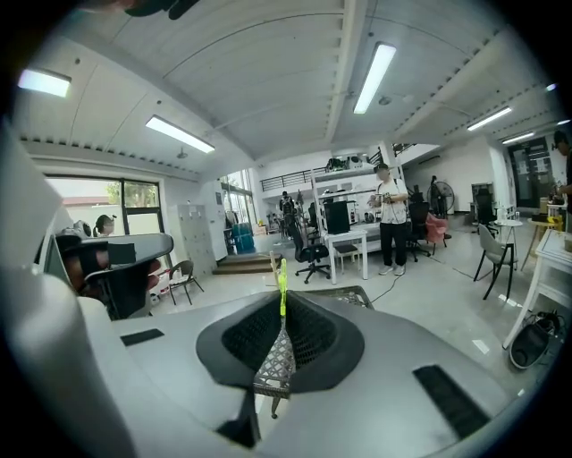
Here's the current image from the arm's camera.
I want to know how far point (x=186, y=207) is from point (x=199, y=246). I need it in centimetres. 96.8cm.
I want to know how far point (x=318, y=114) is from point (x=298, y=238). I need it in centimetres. 226.6cm.
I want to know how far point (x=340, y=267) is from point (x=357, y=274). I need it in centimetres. 41.1cm.
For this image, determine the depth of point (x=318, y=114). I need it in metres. 1.949m.
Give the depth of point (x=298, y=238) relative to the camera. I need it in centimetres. 235.0cm.
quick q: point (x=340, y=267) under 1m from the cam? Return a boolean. False
